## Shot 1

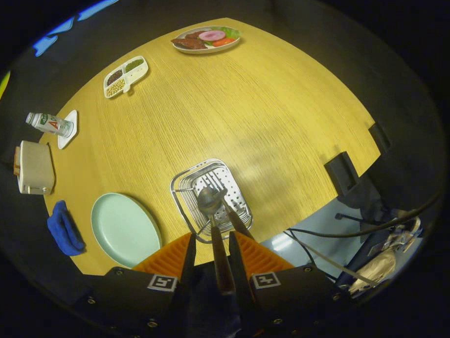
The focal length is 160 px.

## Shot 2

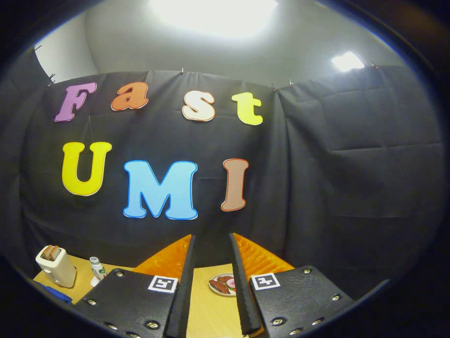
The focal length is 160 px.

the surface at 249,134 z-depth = 87 cm
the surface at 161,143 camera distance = 66 cm
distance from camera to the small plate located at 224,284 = 50 cm
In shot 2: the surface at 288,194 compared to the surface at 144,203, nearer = the surface at 144,203
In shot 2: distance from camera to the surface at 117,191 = 55 cm
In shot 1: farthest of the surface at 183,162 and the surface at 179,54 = the surface at 179,54
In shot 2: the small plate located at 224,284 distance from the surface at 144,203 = 54 cm
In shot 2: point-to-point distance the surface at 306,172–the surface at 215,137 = 52 cm
